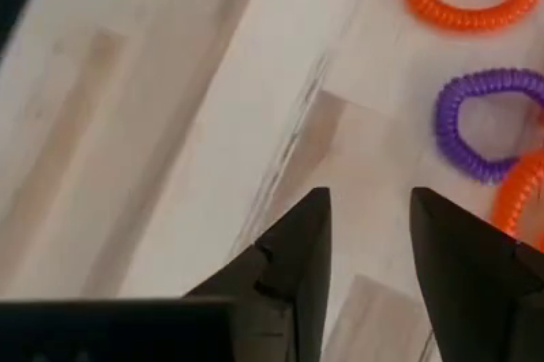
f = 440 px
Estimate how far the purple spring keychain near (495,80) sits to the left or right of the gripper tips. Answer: right: 5.0 cm
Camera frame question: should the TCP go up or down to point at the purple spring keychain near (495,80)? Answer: up
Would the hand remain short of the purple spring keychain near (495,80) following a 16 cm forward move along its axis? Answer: no
